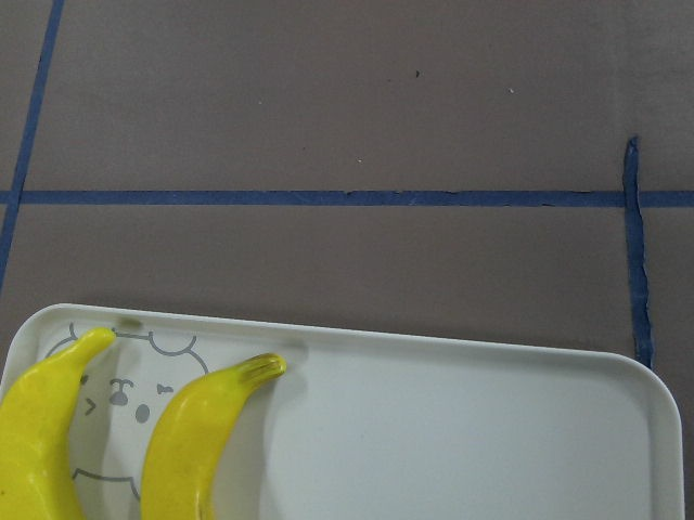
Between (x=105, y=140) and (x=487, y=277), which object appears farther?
(x=105, y=140)

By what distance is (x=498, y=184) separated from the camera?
30.4cm

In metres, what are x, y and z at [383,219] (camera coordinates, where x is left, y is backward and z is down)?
(-0.022, -0.310, -0.027)

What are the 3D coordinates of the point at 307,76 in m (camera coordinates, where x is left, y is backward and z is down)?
(0.027, -0.342, -0.127)

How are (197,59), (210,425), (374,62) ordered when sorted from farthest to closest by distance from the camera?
1. (197,59)
2. (374,62)
3. (210,425)

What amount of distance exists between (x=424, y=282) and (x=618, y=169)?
0.430 feet

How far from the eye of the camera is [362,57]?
338 millimetres

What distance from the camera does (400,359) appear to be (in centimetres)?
28.7

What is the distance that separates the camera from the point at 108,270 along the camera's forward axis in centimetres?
33.0

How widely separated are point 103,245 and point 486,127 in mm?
260

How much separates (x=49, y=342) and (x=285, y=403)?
0.161 meters

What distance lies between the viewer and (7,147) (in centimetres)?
36.6

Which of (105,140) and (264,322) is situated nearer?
(264,322)

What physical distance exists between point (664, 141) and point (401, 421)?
0.223 m

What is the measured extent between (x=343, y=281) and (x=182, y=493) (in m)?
0.142

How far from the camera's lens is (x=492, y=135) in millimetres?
311

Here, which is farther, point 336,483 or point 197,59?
point 197,59

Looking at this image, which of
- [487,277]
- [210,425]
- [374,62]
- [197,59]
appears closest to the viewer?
[210,425]

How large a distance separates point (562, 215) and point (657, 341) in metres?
0.085

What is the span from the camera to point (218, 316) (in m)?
0.311

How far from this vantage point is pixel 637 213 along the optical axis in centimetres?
28.7

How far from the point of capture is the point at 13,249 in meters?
0.345

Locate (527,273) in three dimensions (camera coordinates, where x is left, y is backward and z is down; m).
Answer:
(-0.103, -0.289, 0.006)
